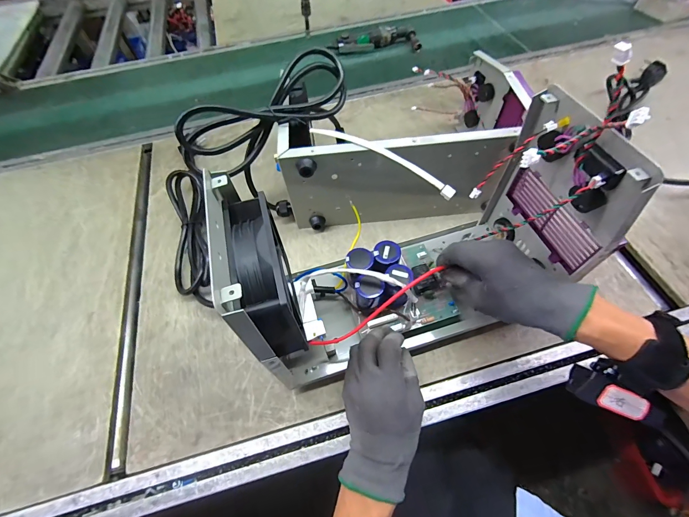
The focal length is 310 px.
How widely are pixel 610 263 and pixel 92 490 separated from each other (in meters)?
0.729

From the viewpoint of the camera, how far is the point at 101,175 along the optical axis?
0.612m

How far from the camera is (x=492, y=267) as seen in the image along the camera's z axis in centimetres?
31.0

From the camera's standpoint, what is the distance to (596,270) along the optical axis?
45.4cm

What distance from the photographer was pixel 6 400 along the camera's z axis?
404 millimetres

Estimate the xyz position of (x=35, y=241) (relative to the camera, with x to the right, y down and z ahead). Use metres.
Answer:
(-0.532, -0.029, 0.539)

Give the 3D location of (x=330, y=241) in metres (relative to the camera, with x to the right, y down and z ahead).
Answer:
(-0.023, -0.028, 0.509)

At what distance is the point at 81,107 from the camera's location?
765 millimetres

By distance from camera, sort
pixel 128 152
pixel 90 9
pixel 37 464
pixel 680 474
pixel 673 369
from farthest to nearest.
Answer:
pixel 90 9 > pixel 680 474 > pixel 128 152 > pixel 37 464 > pixel 673 369

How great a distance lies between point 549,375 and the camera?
1.267ft

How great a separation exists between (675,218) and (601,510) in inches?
35.78

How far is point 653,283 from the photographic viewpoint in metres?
0.457

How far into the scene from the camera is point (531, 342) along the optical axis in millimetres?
408

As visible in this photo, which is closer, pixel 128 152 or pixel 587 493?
pixel 128 152

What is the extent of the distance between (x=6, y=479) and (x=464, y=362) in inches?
21.89

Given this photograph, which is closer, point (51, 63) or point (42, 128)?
point (42, 128)

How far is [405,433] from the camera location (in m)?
0.309

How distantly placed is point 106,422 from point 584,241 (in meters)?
0.598

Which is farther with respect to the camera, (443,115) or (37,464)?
(443,115)

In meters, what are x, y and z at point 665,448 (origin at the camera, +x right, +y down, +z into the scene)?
(0.867, 0.513, 0.845)

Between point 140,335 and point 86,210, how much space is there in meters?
0.290

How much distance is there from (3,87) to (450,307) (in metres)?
1.209

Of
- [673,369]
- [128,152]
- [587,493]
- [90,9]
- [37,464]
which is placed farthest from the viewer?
[90,9]
